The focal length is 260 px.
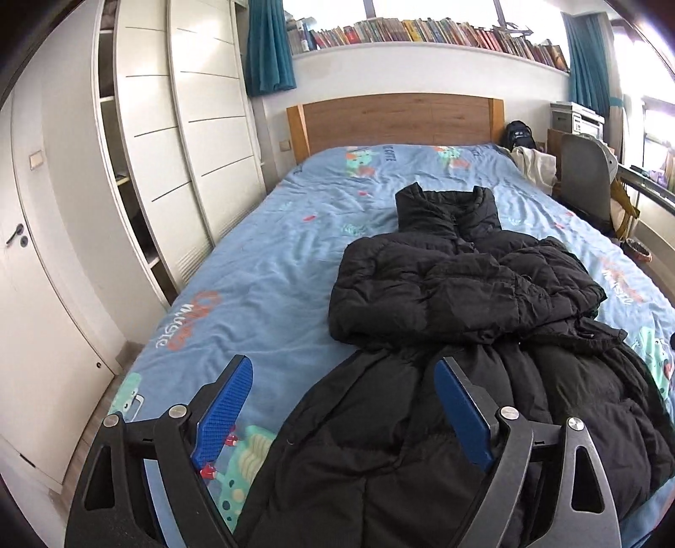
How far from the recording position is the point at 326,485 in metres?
0.195

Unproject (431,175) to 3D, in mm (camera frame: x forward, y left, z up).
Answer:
(1138, -436, 550)

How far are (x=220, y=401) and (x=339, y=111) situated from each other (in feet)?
6.248

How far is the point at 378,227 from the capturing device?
2.335ft

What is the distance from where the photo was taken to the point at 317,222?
0.818 m

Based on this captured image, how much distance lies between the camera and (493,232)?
55.4cm

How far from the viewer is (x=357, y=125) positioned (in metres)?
1.545

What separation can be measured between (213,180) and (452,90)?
1667 millimetres

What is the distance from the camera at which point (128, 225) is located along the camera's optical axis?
64.9cm

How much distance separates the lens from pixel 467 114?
1353 millimetres

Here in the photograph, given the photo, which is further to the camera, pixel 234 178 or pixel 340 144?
pixel 340 144

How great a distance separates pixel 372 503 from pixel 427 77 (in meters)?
2.061

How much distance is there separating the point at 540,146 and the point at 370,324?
2.163 m

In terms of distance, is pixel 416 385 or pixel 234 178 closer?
pixel 416 385

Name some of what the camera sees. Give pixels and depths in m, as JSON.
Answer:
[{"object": "backpack", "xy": [521, 135], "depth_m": 1.253}, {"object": "wooden headboard", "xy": [397, 118], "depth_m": 1.472}, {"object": "long black puffer coat", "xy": [464, 295], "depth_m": 0.320}, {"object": "blue bed cover", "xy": [274, 253], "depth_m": 0.688}]

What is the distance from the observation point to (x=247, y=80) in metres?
1.360

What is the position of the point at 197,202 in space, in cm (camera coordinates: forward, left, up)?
(108.5, 71.6, 41.8)

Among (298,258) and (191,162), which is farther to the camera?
(191,162)
